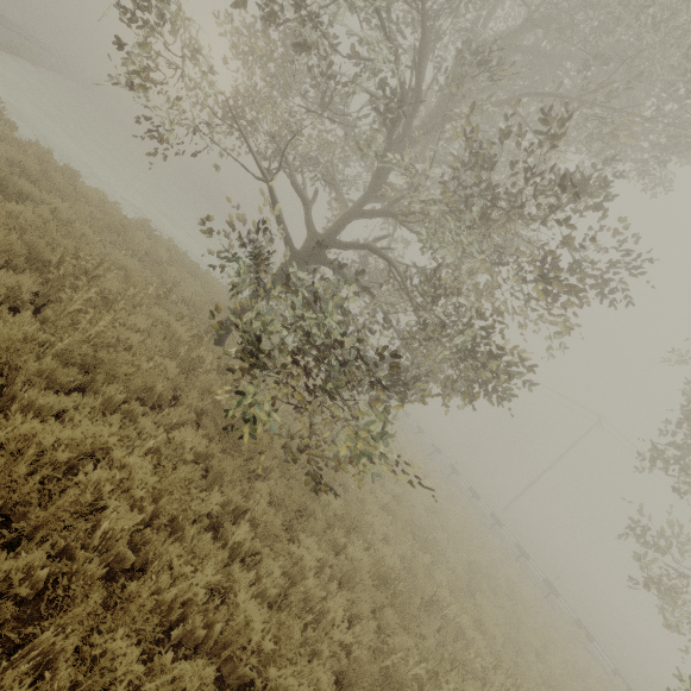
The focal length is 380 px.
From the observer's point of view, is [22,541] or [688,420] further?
[688,420]

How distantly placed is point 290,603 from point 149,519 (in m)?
2.09

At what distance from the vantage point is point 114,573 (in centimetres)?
386

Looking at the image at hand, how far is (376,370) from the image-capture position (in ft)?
35.5

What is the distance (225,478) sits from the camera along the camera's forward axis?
222 inches

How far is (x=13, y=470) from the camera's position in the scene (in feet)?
11.6

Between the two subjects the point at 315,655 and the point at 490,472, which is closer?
the point at 315,655

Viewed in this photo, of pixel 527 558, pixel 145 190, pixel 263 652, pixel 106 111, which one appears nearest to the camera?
pixel 263 652

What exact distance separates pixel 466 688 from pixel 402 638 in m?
1.31

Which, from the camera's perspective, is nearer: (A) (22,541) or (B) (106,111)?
(A) (22,541)

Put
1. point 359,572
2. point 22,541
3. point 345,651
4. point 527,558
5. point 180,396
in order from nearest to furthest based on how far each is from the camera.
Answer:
point 22,541 < point 345,651 < point 359,572 < point 180,396 < point 527,558

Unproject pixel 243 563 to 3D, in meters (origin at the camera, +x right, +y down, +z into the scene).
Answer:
(-1.42, 3.03, 5.32)

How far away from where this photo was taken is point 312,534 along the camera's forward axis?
6737 millimetres

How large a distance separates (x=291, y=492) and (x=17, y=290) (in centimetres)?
551

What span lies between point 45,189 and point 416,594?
1251 centimetres

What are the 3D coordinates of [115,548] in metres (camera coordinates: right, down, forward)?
(-2.21, 1.97, 3.72)

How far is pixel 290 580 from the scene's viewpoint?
5.47m

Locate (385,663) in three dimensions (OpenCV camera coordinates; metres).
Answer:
(0.56, 4.34, 5.15)

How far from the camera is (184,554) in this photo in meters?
4.21
